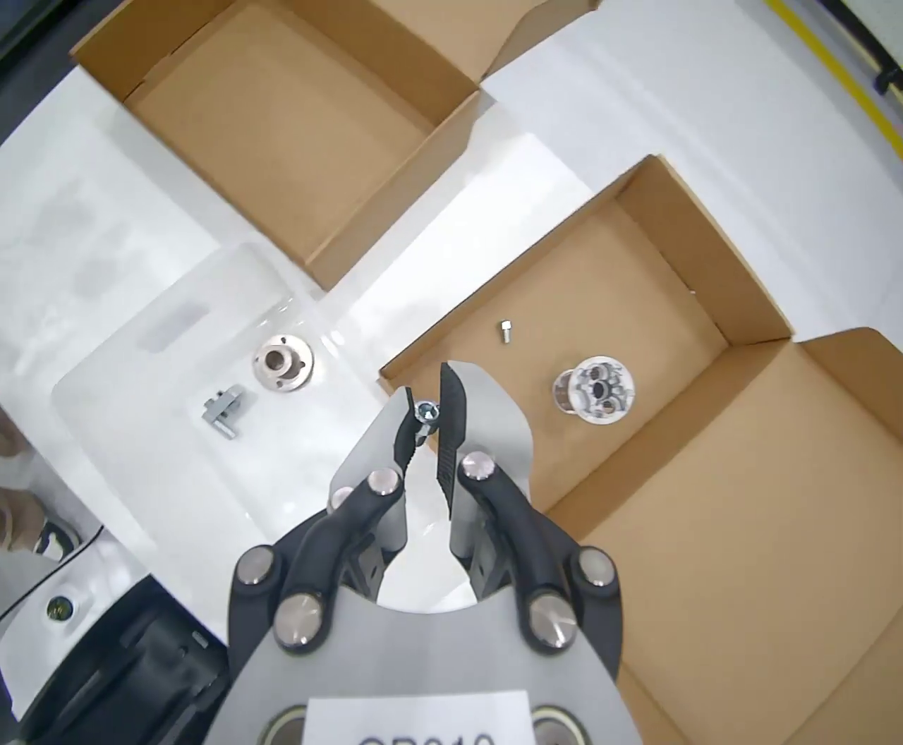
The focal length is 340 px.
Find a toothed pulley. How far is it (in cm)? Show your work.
Pixel: (595, 389)
Endpoints: (579, 363), (612, 422)
Apparent size = √((612 − 579)² + (422 − 363)²) = 68 px
Actual size ≈ 5.7 cm
Depth = focal length × actual size ÷ apparent size = 340 × 5.7 ÷ 68 = 28.5 cm
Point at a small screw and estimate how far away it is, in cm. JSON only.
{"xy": [427, 411], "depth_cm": 12.0}
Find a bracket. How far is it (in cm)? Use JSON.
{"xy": [226, 411], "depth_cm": 32.6}
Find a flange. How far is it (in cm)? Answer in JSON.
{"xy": [281, 362], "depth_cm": 32.6}
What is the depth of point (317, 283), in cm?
30.7
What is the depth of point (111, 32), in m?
0.267
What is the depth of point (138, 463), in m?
0.320
